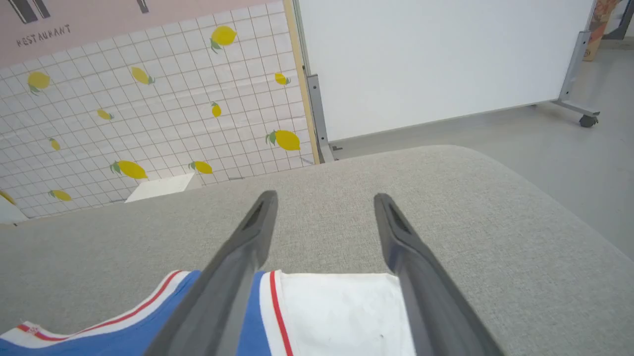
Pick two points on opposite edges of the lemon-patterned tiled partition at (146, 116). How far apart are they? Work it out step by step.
Actual span: about 49.2 cm
Edges: (130, 33), (158, 178)
Apparent span = sqrt((158 - 130)^2 + (178 - 33)^2) = 148 px
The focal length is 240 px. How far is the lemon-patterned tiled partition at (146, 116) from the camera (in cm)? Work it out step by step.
Depth = focal length * actual span / apparent span = 240 * 49.2 / 148 = 79.8 cm
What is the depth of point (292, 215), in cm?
31.3
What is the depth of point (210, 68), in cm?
74.4
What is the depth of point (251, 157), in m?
0.93
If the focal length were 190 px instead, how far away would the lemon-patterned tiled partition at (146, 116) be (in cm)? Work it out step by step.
Depth = focal length * actual span / apparent span = 190 * 49.2 / 148 = 63.2 cm
